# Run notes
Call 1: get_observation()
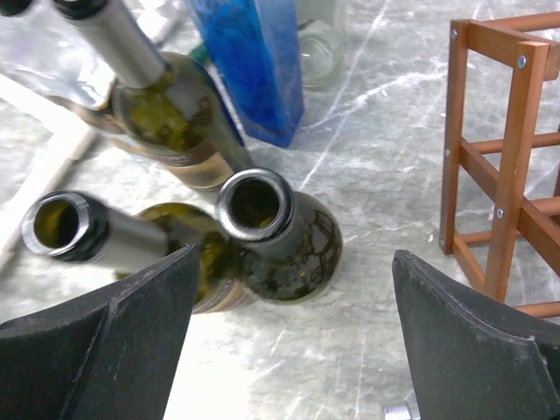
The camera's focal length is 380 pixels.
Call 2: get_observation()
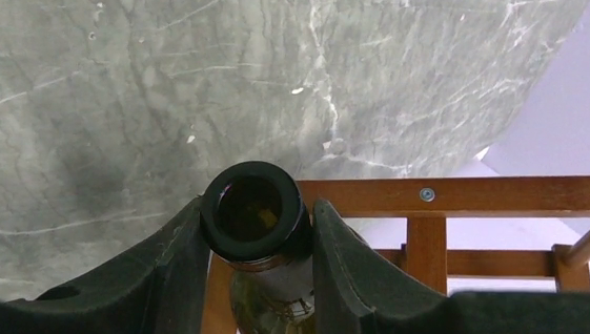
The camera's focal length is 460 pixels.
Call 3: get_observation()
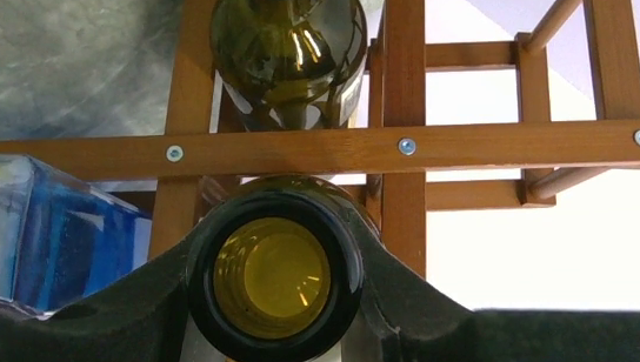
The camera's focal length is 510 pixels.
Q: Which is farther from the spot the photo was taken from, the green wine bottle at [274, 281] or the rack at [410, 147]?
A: The rack.
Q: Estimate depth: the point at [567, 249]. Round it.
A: 54 centimetres.
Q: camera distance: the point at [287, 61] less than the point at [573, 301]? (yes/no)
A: Yes.
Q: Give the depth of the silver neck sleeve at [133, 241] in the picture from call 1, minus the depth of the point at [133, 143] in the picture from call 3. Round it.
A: -6 centimetres.
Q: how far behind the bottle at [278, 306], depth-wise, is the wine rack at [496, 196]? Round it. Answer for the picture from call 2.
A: 5 centimetres.
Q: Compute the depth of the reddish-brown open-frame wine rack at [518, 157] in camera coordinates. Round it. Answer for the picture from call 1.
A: 23 centimetres.
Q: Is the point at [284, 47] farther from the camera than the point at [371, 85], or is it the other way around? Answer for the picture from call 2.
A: The point at [371, 85].
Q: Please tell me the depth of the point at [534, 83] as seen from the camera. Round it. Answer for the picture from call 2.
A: 58 centimetres.
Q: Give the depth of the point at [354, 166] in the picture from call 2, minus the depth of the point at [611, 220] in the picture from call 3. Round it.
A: -18 centimetres.
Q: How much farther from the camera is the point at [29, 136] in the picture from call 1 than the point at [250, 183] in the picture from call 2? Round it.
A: 37 centimetres.
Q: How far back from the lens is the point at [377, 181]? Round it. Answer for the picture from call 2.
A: 25 centimetres.
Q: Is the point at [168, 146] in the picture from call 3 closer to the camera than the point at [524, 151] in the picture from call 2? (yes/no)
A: Yes.
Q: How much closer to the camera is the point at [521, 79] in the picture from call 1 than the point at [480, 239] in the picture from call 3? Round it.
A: 31 centimetres.
